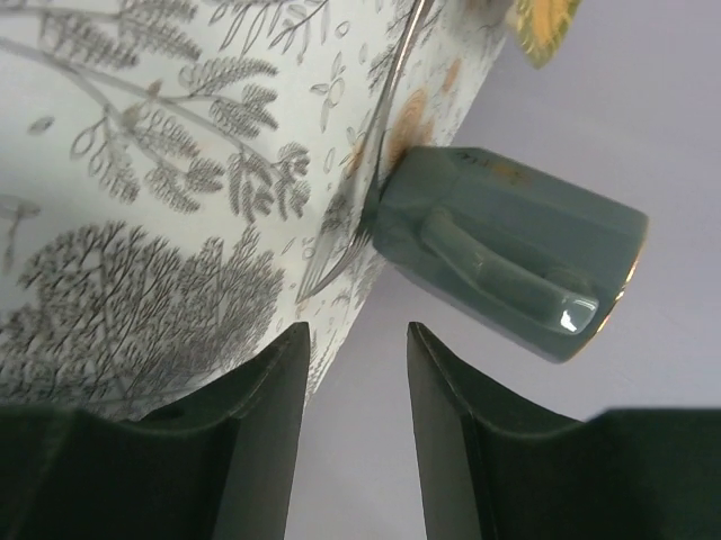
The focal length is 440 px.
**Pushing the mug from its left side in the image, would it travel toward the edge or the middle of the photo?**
the edge

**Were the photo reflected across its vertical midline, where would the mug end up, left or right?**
left

